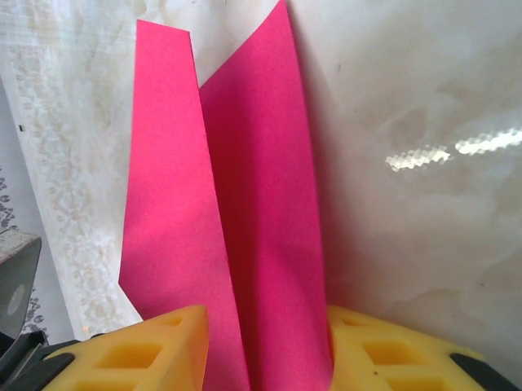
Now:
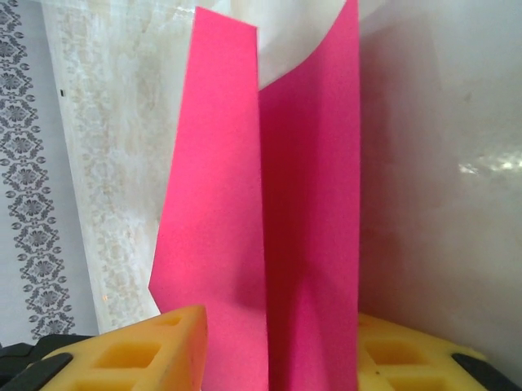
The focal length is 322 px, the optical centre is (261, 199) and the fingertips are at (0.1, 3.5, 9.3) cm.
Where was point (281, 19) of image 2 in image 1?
[205, 28]
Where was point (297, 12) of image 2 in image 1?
[217, 22]
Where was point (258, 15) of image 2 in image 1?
[185, 26]
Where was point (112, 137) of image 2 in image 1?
[76, 164]
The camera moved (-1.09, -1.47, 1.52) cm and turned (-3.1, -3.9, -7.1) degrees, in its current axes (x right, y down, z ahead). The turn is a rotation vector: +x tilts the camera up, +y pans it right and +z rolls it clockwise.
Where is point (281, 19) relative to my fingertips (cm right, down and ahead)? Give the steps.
Same point in image 1: (205, 28)
Lens distortion: small
With the camera's turn undone = (205, 28) rotated by (3.1, 3.9, 7.1) degrees = (249, 2)
Disparity in x = 249 - 281 = -32 px
Pixels from centre = 249 - 261 = -12 px
Depth = (focal length * move right - pixels from centre * move ahead) / disparity = (322 * (-1.09) - (-12) * 1.52) / (-32) = (-350.98 - (-18.24)) / (-32) = -332.74 / (-32) = 10.4 cm
Right of the camera = (x - centre x) * depth / focal length = (281 - 261) * 10.4 / 322 = 0.6 cm
Down from the camera = (y - centre y) * depth / focal length = (19 - 199) * 10.4 / 322 = -5.8 cm
From the fingertips = (right, down, depth) - fingertips = (0.6, -5.8, 10.4) - (0.1, 3.5, 9.3) = (0.5, -9.3, 1.1) cm
Between the fingers? no
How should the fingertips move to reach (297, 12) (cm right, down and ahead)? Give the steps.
Same point in image 1: (217, 22)
Lens distortion: small
With the camera's turn undone = (217, 22) rotated by (3.1, 3.9, 7.1) degrees = (262, -3)
Disparity in x = 262 - 297 = -35 px
Pixels from centre = 262 - 261 = 1 px
Depth = (focal length * move right - pixels from centre * move ahead) / disparity = (322 * (-1.09) - 1 * 1.52) / (-35) = (-350.98 - 1.52) / (-35) = -352.5 / (-35) = 10.1 cm
Right of the camera = (x - centre x) * depth / focal length = (297 - 261) * 10.1 / 322 = 1.1 cm
Down from the camera = (y - centre y) * depth / focal length = (12 - 199) * 10.1 / 322 = -5.9 cm
From the fingertips = (right, down, depth) - fingertips = (1.1, -5.9, 10.1) - (0.1, 3.5, 9.3) = (1.0, -9.4, 0.8) cm
Between the fingers? no
